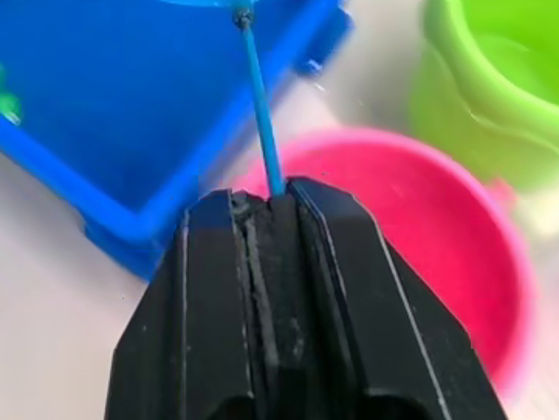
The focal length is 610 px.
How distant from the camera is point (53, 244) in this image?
289 mm

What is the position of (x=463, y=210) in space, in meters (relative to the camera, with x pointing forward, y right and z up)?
(0.243, 0.071, 0.000)

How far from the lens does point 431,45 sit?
10.03 inches

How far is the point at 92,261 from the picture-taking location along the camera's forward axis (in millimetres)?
289

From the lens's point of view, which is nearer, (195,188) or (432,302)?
(432,302)

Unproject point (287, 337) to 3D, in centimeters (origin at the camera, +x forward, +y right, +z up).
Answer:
(6.6, 0.1, -1.3)

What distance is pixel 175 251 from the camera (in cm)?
7.1

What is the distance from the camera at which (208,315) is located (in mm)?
62

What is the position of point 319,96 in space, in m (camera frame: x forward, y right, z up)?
(0.321, 0.021, 0.060)

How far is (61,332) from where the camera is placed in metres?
0.28

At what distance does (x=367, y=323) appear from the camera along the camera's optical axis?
0.204 ft

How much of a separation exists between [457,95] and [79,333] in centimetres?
19.5

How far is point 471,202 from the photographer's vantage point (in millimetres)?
239

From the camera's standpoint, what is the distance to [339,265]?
0.219ft

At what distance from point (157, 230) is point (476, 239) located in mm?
122

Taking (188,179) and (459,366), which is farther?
(188,179)

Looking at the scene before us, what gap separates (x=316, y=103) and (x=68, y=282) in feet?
0.51

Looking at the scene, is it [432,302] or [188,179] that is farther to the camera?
[188,179]

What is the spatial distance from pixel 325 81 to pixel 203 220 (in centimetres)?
26.1

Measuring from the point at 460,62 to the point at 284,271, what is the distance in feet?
0.62

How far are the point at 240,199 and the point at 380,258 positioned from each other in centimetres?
2.4
